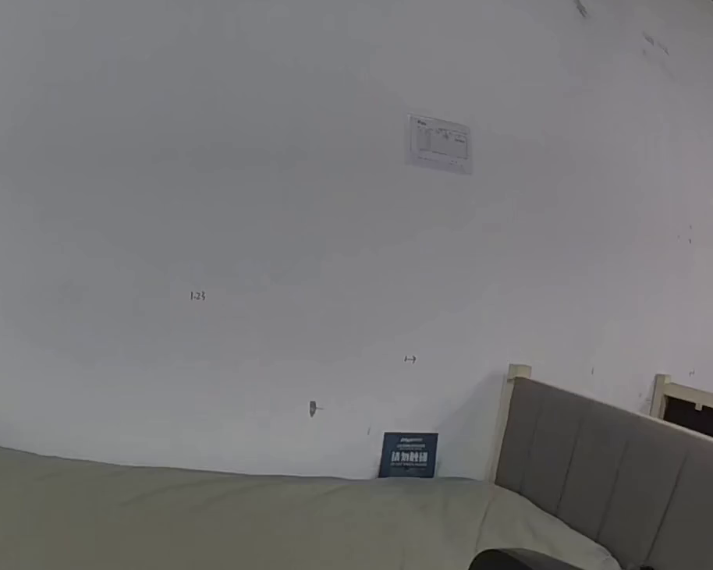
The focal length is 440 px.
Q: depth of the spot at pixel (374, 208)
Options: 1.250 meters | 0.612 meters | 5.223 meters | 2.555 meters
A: 1.250 meters
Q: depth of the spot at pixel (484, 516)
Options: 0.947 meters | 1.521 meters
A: 0.947 meters
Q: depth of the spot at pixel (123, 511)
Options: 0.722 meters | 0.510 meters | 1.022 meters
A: 0.722 meters
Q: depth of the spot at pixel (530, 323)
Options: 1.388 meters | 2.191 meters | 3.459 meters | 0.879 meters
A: 1.388 meters
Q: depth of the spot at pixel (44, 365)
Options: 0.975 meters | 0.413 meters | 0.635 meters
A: 0.975 meters
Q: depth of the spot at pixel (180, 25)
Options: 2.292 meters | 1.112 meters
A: 1.112 meters
